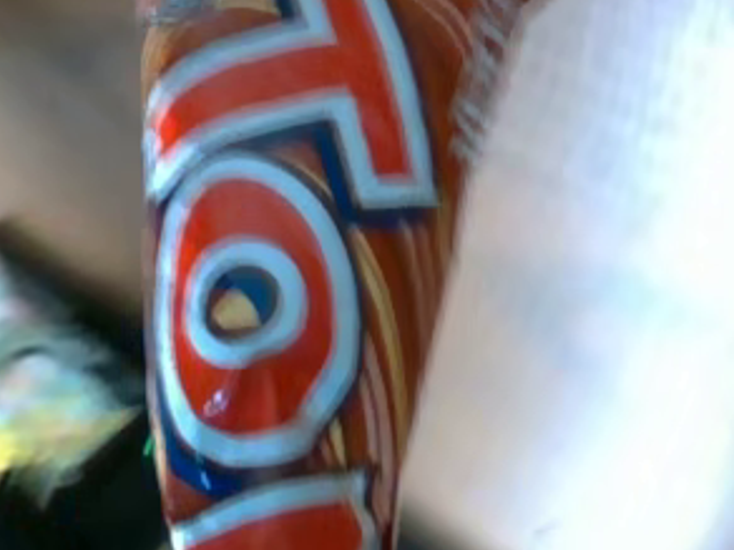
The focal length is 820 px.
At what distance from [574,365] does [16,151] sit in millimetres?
312

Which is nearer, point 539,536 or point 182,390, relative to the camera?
point 182,390

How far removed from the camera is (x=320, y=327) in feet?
0.246

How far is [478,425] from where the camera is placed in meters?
0.287

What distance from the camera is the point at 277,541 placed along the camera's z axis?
0.071 meters

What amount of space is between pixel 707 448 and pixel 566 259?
0.062 m

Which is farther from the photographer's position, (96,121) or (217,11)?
(96,121)

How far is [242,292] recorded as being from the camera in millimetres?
74

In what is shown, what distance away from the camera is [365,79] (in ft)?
0.264

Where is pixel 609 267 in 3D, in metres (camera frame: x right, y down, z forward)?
(0.058, -0.001, 0.211)

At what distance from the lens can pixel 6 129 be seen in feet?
1.339

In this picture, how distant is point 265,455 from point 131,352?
0.380 metres

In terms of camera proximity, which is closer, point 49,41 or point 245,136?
point 245,136

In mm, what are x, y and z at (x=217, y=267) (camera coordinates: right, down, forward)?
(-14, -1, 75)

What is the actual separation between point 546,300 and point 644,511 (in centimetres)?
7.8

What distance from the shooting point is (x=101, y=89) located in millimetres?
319

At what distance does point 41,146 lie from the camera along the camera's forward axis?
1.286 feet

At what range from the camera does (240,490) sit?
0.235 ft

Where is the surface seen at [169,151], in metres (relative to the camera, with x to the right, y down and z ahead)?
(-0.019, -0.012, 0.078)

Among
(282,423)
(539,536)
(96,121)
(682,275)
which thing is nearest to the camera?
(282,423)

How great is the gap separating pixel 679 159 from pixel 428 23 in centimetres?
11.5

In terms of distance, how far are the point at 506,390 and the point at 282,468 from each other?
0.201 m

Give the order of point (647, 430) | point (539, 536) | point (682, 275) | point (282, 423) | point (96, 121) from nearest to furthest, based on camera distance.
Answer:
point (282, 423) < point (682, 275) < point (647, 430) < point (539, 536) < point (96, 121)
